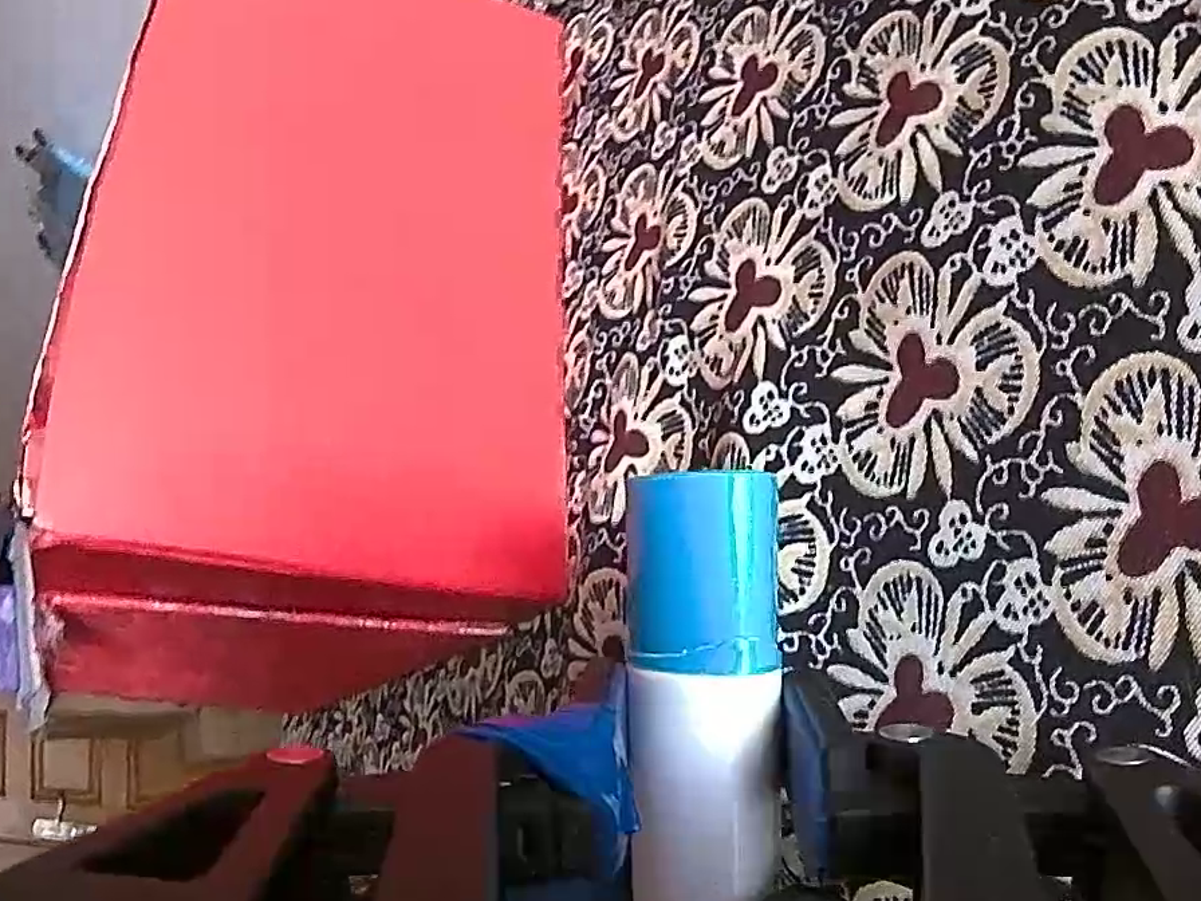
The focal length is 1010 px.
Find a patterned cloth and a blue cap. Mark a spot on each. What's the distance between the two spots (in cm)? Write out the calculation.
Patterned cloth: at (1185, 61), depth ~ 11.9 cm
Blue cap: at (701, 527), depth ~ 12.9 cm
Gap across the image ~ 9.1 cm
Depth gap = 12.9 - 11.9 = 1.0 cm
Straight-line distance = sqrt(gap across the image**2 + depth gap**2) = sqrt(9.1**2 + 1.0**2) = 9.2 cm
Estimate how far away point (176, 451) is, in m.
0.189
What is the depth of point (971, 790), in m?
0.082
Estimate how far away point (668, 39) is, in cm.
24.0
